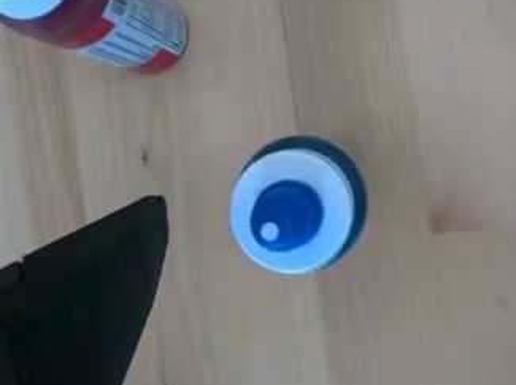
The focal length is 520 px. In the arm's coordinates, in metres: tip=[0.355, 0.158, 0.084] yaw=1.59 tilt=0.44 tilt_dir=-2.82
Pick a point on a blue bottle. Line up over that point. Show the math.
Blue bottle: at (297, 200)
Spot straight below the gripper: (353, 219)
Gap right in the image ≈ -0.011 m
Gap up in the image ≈ 0.004 m
Image right, in the arm's axes = (cos(yaw), sin(yaw)) = (cos(1.59), sin(1.59)) = (-0.019, 1.000)
Image up, in the arm's axes = (-sin(yaw), cos(yaw)) = (-1.000, -0.019)
Move = gap right × image right + gap up × image up = -0.011 × (-0.019, 1.000) + 0.004 × (-1.000, -0.019) = (-0.004, -0.011) m
Target = tip + move = (0.355, 0.158) + (-0.004, -0.011) = (0.351, 0.147) m
Length of the move = √((-0.004)² + (-0.011)²) = 0.012 m
Lined up to begin with (within 0.02 m)? 0.012 < 0.02, so yes
